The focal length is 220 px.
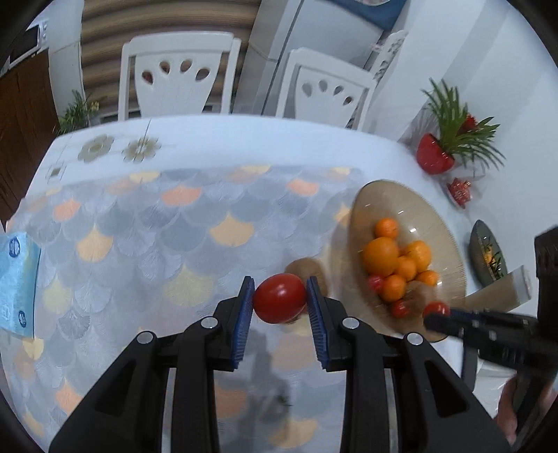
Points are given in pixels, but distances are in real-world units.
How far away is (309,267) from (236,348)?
169mm

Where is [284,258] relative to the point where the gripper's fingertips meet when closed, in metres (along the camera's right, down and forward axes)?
(0.007, 0.001, 0.148)

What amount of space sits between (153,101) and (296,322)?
27.27 inches

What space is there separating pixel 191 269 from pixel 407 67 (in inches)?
36.02

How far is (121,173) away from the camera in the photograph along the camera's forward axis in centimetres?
28.1

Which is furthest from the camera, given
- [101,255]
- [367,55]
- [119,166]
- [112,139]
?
[367,55]

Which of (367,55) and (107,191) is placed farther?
(367,55)

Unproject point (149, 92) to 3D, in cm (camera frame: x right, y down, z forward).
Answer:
(-39.2, -41.6, 46.4)

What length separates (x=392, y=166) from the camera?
0.54 meters

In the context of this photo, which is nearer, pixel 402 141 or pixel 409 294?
pixel 409 294

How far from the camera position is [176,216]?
0.840ft

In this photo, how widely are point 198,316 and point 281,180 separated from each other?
0.799 feet

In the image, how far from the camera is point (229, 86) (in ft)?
1.76

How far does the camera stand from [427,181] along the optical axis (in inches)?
23.17

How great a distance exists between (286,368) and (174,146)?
0.40m

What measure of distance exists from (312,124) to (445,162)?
1.556ft

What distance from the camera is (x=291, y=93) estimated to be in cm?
61.4

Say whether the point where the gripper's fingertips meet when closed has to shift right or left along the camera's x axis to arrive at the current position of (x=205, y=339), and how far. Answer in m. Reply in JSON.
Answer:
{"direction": "left", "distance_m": 0.026}

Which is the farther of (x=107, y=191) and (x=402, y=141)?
(x=402, y=141)

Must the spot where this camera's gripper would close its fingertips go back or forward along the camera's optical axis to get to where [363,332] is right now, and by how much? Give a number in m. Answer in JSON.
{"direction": "back", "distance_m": 0.061}

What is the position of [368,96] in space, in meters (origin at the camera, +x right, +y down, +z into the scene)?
(0.344, -0.514, 0.659)

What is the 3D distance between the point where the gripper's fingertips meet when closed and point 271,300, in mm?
24

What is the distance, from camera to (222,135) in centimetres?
39.4

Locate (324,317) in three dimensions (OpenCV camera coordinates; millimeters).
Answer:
(18, 36, 82)

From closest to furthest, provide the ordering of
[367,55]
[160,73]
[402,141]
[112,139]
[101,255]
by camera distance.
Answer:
[101,255] → [112,139] → [160,73] → [402,141] → [367,55]

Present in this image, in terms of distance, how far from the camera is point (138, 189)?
10.38 inches

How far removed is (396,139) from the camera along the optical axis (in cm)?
67.3
